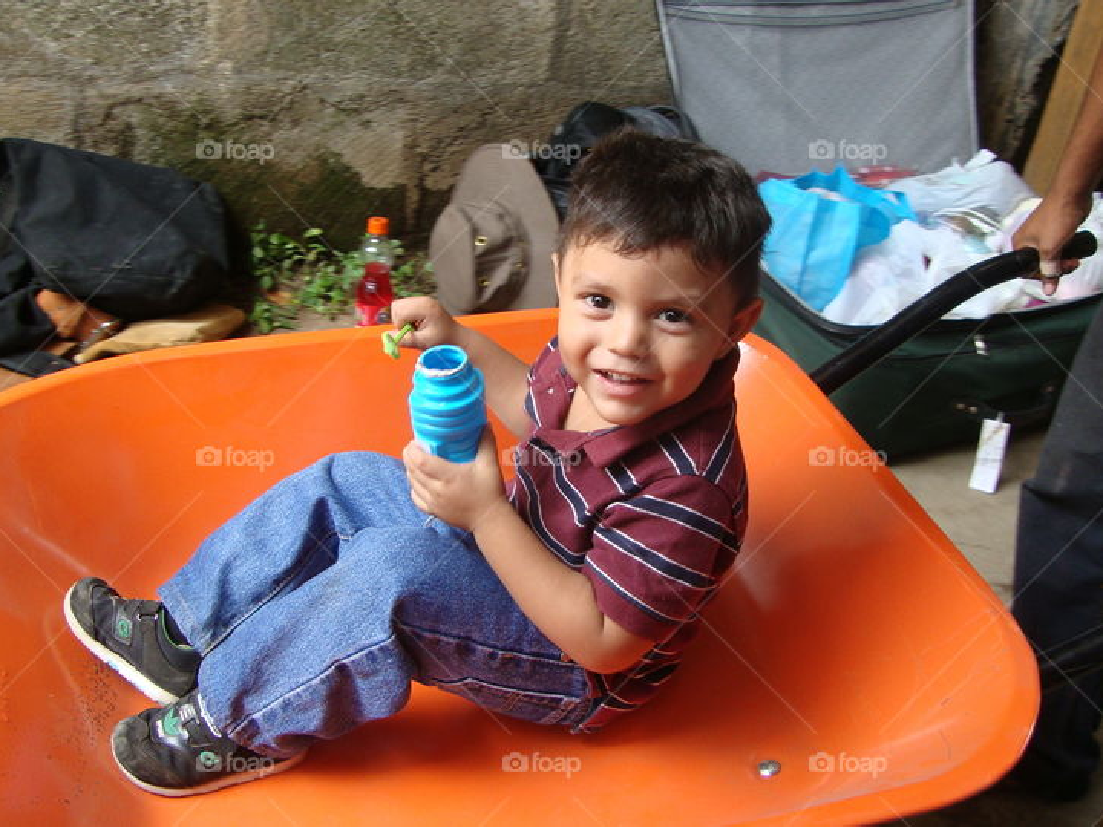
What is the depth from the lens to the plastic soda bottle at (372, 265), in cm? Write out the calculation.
Edges: (375, 216), (374, 325)
Actual span across the line of sight ≈ 26.5 cm
Apparent span = √((375 - 374)² + (325 - 216)²) = 109 px
Focal length ≈ 1000 px
Depth = focal length · actual span / apparent span = 1000 · 26.5 / 109 = 243.1 cm
